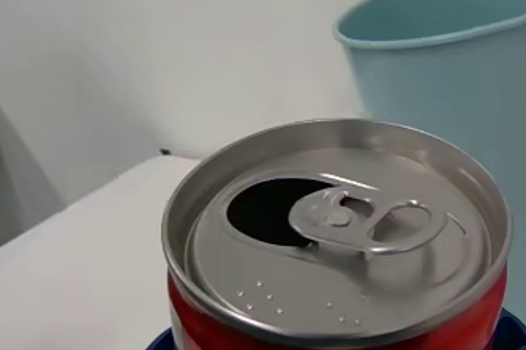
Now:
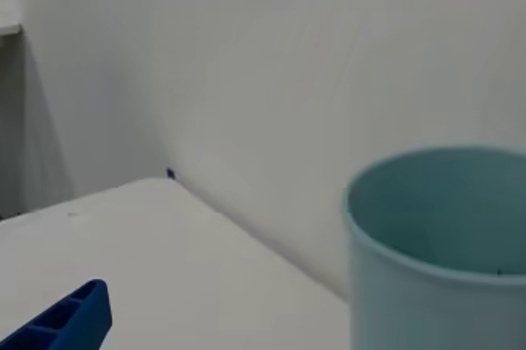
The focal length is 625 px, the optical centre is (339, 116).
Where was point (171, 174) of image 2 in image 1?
[166, 152]
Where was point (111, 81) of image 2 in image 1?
[78, 87]
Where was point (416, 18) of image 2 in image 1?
out of view
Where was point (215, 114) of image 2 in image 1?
[189, 70]
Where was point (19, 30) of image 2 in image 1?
out of view
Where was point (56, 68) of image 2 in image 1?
[20, 101]
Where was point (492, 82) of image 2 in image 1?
out of view
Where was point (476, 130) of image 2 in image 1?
out of view
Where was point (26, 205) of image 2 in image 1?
hidden
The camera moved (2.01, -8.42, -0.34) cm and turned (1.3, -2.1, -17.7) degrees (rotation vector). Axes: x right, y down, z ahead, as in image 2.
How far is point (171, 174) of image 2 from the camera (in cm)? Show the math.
Same point in image 1: (166, 152)
Lens distortion: small
Corrected for the turn = (166, 152) rotated by (-1.3, 2.1, 17.7) degrees = (185, 115)
Shift in y = 115 - 174 = -59 px
Pixels from centre = 115 - 116 = -1 px
Depth = (focal length × move down - pixels from centre × move ahead) / shift = (625 × (-8.42) - (-1) × (-0.34)) / (-59) = (-5262.5 - 0.34) / (-59) = -5262.84 / (-59) = 89.2 cm
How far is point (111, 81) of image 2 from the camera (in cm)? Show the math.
Same point in image 1: (78, 87)
Lens distortion: small
Corrected for the turn = (78, 87) rotated by (-1.3, 2.1, 17.7) degrees = (123, 28)
Shift in y = 28 - 81 = -53 px
Pixels from centre = 28 - 116 = -88 px
Depth = (focal length × move down - pixels from centre × move ahead) / shift = (625 × (-8.42) - (-88) × (-0.34)) / (-53) = (-5262.5 - 29.92) / (-53) = -5292.42 / (-53) = 99.9 cm
